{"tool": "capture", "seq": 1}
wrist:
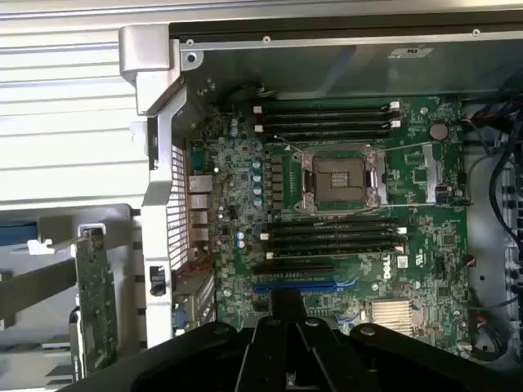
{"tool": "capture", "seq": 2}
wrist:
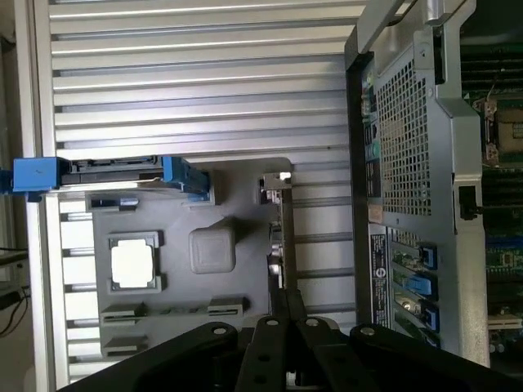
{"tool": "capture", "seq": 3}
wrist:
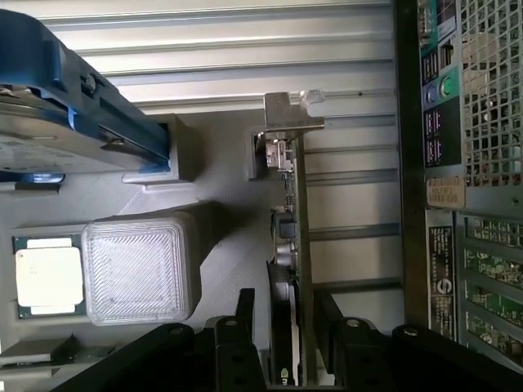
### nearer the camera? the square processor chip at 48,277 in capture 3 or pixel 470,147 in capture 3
Pixel 470,147 in capture 3.

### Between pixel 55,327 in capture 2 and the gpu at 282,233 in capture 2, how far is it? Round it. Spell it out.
Twenty-eight centimetres.

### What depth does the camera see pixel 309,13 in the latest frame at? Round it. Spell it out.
Twenty-three centimetres.

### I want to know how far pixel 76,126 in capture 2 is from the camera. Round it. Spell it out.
Thirty-six centimetres.

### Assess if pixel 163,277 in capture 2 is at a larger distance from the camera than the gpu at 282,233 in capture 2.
Yes.

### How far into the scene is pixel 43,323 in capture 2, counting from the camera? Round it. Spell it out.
Thirty-five centimetres.

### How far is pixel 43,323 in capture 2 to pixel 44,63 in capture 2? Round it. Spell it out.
Twenty-nine centimetres.

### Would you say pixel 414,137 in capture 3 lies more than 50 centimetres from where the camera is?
No.

